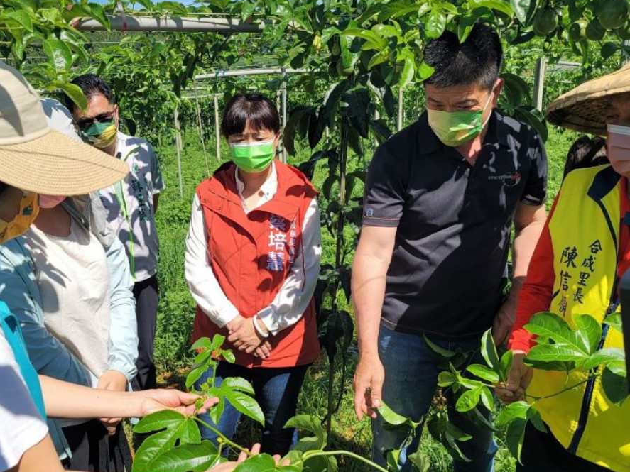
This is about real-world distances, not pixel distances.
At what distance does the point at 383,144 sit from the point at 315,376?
2027 millimetres

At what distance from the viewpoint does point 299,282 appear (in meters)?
2.26

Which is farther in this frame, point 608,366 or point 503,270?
point 503,270

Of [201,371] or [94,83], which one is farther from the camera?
[94,83]

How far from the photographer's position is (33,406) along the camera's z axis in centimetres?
95

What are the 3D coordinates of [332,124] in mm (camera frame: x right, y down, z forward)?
(60, -405, 2251)

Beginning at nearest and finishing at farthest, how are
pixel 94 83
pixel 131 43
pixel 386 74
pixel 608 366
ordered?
pixel 608 366 < pixel 386 74 < pixel 94 83 < pixel 131 43

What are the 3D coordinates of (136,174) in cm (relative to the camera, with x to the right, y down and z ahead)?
(-89, -30, 301)

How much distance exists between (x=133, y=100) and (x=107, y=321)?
6.25m

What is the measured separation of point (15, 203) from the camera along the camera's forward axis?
41.1 inches

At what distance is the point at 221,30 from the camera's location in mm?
2344

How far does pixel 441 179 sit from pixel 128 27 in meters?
1.17

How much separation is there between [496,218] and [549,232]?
0.30m

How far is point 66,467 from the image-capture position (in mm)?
1704

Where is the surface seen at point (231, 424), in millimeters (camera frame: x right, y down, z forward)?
(-312, 699, 2271)

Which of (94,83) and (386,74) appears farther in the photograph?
(94,83)

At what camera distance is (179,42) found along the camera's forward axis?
356cm

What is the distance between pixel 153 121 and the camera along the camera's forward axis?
9.39m

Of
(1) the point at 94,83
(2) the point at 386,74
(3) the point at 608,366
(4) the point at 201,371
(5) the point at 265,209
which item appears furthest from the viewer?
(1) the point at 94,83

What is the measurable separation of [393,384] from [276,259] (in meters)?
0.61

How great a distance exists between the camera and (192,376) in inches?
54.4

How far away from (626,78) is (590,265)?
44 centimetres

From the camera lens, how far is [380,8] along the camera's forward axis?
6.05 feet
